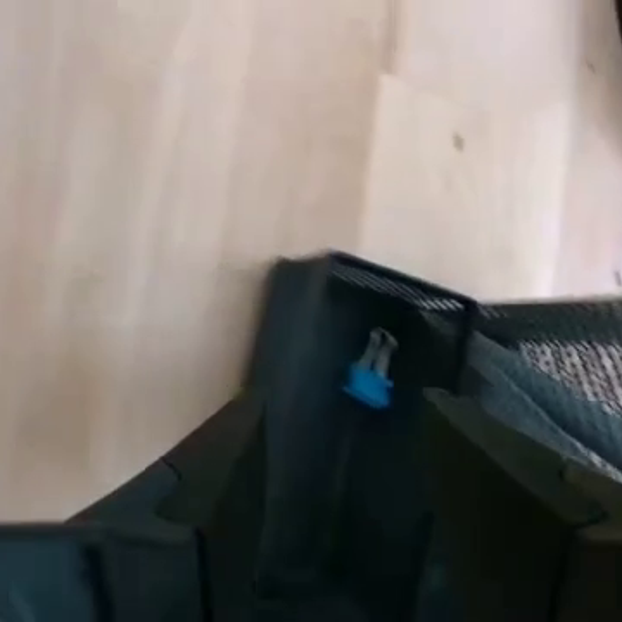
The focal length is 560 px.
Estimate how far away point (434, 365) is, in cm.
17.1
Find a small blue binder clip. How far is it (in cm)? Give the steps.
Position in the image: (370, 386)
Opposite edges: (366, 404), (375, 328)
Apparent size = √((375 − 366)² + (404 − 328)²) = 77 px
Real size ≈ 2.5 cm
Distance from the camera = focal length × real size / apparent size = 560 × 2.5 / 77 = 18.2 cm
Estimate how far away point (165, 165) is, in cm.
16.1
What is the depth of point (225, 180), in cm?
16.8
